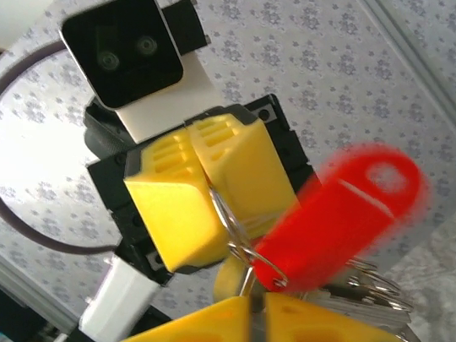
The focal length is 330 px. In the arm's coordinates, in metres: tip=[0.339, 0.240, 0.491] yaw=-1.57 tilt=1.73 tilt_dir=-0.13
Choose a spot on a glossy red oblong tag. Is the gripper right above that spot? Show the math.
Glossy red oblong tag: at (318, 230)
Going straight down, the gripper lands at: (257, 309)
Gap right in the picture ≈ 0.028 m
Gap up in the picture ≈ 0.002 m
Picture right, in the arm's axes = (cos(yaw), sin(yaw)) = (cos(-1.57), sin(-1.57)) = (0.001, -1.000)
Picture up, in the arm's axes = (-sin(yaw), cos(yaw)) = (1.000, 0.001)
Move = gap right × picture right + gap up × picture up = 0.028 × (0.001, -1.000) + 0.002 × (1.000, 0.001) = (0.002, -0.028) m
Target = tip + move = (0.339, 0.240) + (0.002, -0.028) = (0.341, 0.212) m
Length of the move = √(0.002² + (-0.028)²) = 0.028 m
Lined up (within 0.02 m)? 0.028 ≥ 0.02, so no
